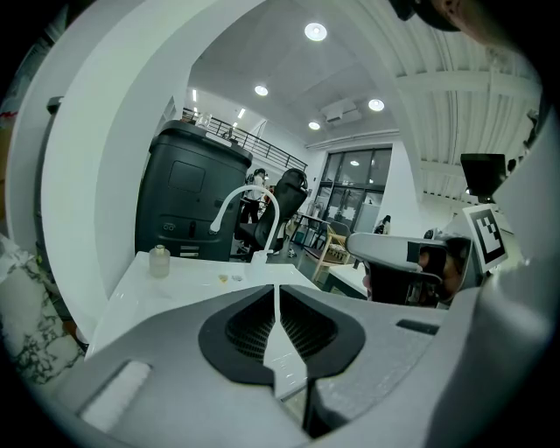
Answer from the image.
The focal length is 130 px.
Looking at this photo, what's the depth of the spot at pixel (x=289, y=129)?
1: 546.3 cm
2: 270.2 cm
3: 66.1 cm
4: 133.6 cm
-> 1: 546.3 cm
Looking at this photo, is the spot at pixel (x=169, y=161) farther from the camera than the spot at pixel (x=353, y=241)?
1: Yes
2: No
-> 1: Yes
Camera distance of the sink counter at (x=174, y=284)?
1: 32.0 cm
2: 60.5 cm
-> 1: 32.0 cm
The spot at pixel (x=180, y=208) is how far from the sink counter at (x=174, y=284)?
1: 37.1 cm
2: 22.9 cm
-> 1: 37.1 cm
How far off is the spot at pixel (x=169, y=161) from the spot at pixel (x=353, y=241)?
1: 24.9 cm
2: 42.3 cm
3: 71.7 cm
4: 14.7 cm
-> 3: 71.7 cm
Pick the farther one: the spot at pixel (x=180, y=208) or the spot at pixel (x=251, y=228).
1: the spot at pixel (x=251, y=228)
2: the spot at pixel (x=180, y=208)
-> 1: the spot at pixel (x=251, y=228)
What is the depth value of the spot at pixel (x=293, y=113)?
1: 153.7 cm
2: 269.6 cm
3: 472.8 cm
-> 3: 472.8 cm
